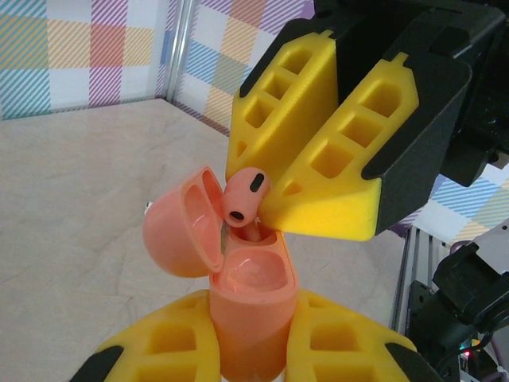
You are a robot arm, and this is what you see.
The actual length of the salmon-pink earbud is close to 21mm.
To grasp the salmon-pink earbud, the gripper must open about 12mm.
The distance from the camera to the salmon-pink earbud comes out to 101mm.
